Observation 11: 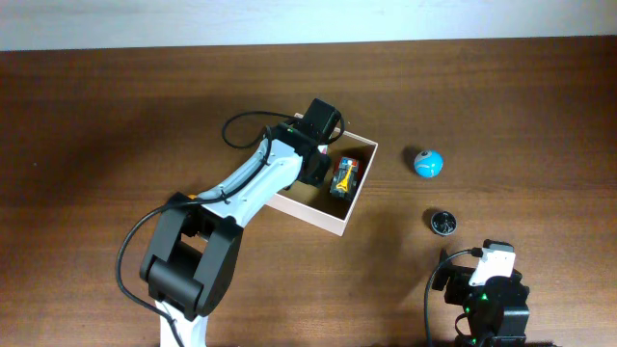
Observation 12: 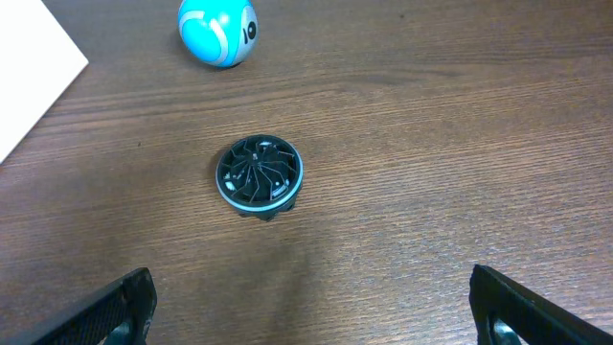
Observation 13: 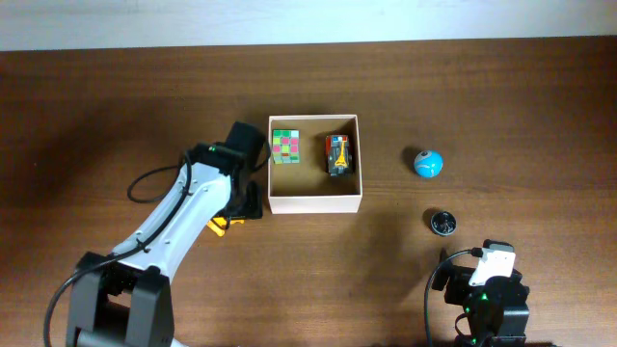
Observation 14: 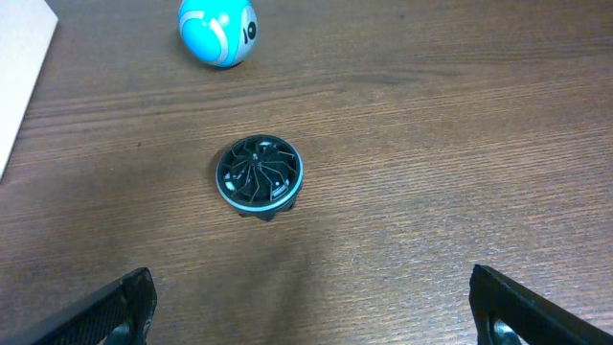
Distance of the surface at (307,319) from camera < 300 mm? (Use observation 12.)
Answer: yes
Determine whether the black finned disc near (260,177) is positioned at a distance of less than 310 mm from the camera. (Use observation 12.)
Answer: yes
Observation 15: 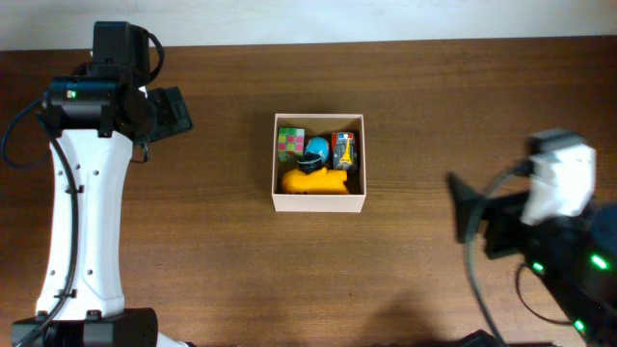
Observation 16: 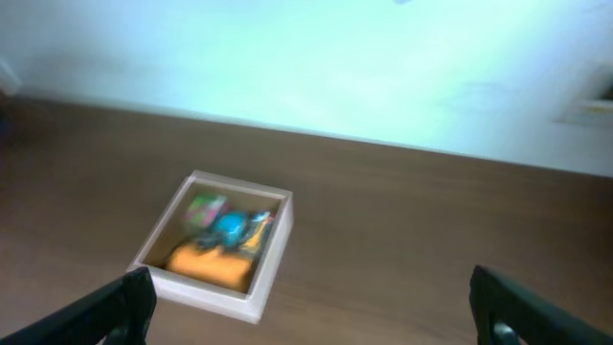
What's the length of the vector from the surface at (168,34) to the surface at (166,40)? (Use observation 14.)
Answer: ~8 mm
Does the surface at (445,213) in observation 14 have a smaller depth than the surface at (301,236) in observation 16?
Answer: yes
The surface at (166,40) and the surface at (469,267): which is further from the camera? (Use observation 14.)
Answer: the surface at (166,40)
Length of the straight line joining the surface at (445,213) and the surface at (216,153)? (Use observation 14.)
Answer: ~158 mm
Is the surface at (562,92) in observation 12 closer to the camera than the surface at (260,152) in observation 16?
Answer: yes
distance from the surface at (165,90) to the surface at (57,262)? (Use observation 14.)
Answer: ~143 mm
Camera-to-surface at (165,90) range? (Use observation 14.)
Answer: ~253 mm
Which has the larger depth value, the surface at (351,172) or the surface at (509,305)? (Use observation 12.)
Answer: the surface at (351,172)
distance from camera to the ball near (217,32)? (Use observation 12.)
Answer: ~222 mm
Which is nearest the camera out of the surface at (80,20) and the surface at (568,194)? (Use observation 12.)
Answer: the surface at (568,194)
